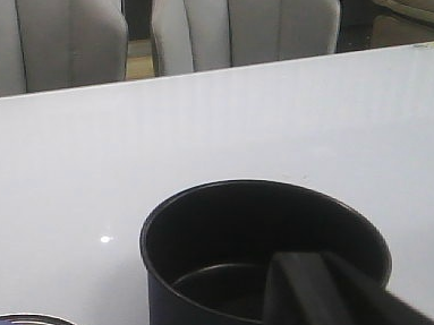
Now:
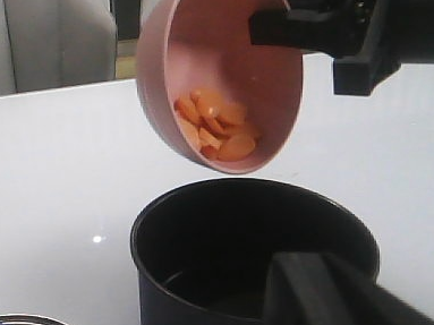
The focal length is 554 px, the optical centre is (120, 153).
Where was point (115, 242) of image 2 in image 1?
[123, 243]
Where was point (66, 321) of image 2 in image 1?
[75, 320]
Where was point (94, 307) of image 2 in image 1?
[103, 307]
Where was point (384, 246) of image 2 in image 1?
[395, 250]
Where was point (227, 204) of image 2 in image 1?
[236, 206]
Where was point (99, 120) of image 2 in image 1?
[109, 121]
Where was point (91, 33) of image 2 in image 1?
[101, 34]
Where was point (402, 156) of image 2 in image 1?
[414, 160]
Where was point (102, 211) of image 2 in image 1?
[111, 211]
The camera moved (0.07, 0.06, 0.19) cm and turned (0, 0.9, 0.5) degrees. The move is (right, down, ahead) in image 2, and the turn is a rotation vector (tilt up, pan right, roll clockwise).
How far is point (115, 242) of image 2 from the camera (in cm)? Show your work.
Match in image 1: (123, 243)
Lens distortion: small
Corrected for the turn = (123, 243) rotated by (0, -0.9, -0.5) degrees = (115, 243)
Parallax in y = 243 - 242 = 1 px, too small to triangulate
Depth by eye ≈ 54.8 cm
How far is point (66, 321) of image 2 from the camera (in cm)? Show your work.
Match in image 1: (75, 320)
Lens distortion: small
Corrected for the turn = (75, 320) rotated by (0, -0.9, -0.5) degrees = (68, 321)
Parallax in x = 68 - 66 = 2 px, too small to triangulate
Depth by eye ≈ 45.9 cm
